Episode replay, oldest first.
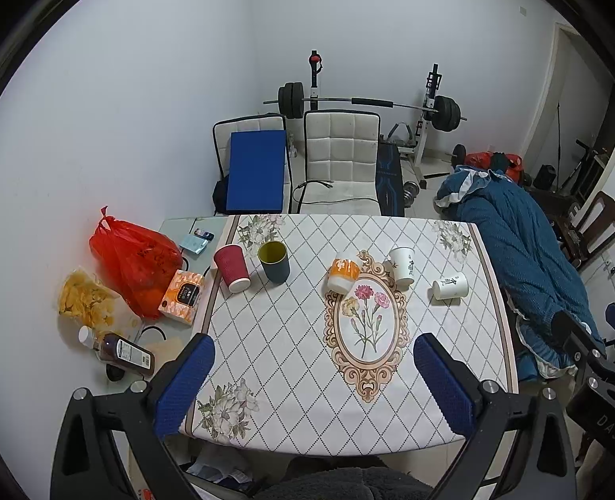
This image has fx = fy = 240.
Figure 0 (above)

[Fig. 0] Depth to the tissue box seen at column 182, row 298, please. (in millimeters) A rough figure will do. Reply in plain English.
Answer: 580 mm, roughly.
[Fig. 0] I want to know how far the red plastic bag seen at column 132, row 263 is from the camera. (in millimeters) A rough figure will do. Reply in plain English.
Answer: Approximately 530 mm.
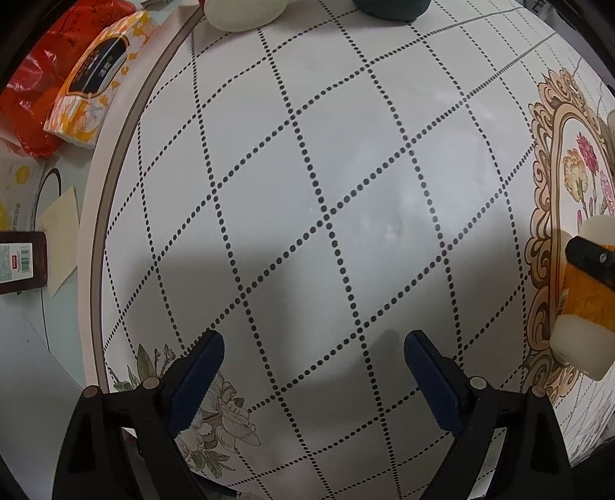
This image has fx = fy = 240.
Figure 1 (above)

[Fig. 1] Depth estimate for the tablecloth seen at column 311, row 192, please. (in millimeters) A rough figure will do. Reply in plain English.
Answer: Somewhere near 167 mm.
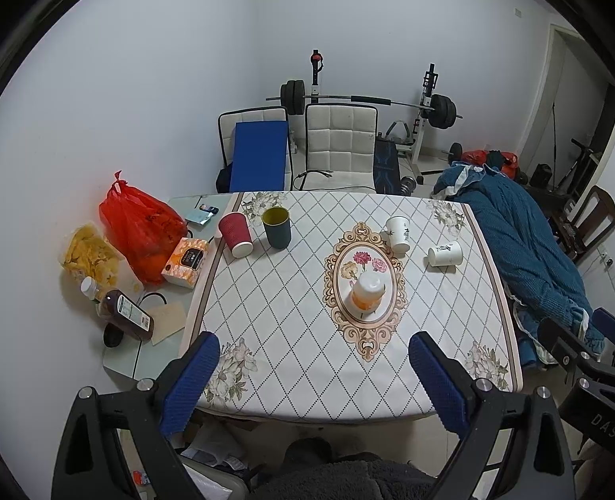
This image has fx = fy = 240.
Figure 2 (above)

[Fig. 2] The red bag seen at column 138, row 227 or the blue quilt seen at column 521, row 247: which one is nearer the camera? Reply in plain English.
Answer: The red bag is closer.
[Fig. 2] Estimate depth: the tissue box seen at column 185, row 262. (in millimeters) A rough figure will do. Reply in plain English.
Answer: 608 mm from the camera.
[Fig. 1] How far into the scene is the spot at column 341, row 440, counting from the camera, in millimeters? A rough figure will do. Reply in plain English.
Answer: Close to 176 mm.
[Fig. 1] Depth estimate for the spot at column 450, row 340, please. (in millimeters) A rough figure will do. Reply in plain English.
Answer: 150 mm or so.
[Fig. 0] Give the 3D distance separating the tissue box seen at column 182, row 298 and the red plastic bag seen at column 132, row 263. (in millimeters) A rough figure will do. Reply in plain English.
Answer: Around 171 mm, point to point.
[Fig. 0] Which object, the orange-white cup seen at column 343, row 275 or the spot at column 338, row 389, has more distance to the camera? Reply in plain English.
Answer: Farther: the orange-white cup seen at column 343, row 275
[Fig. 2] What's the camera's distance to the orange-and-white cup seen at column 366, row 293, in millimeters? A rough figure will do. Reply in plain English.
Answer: Looks like 503 mm.
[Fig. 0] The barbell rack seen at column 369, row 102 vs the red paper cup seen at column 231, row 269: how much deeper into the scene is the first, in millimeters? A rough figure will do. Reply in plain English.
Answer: It's 1072 mm deeper.
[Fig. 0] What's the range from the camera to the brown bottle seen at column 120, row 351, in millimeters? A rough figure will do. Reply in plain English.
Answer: About 393 mm.
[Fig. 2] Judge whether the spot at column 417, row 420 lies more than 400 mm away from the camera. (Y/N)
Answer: Y.
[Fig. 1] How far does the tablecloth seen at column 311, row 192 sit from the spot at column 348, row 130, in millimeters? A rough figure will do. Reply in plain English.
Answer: Straight line: 53 mm.
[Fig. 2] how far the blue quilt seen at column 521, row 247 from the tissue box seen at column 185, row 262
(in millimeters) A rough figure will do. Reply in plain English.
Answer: Roughly 1701 mm in a straight line.
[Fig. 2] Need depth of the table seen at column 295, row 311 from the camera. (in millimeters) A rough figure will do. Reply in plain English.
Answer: About 569 mm from the camera.
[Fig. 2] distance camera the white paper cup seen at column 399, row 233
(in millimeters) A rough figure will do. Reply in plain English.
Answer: I'd say 637 mm.
